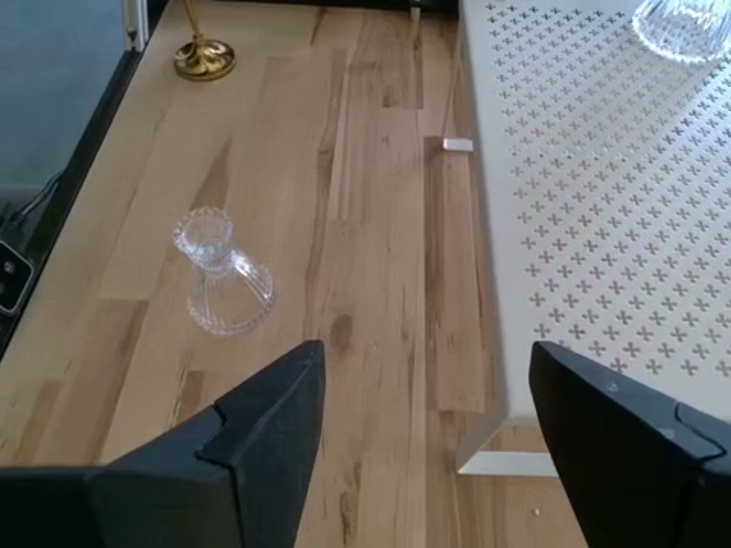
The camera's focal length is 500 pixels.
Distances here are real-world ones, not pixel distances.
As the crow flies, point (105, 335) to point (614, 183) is 372 mm.
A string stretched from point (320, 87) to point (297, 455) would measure 513 mm.
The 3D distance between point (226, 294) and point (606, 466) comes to 362 mm.
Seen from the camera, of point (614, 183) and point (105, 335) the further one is point (105, 335).
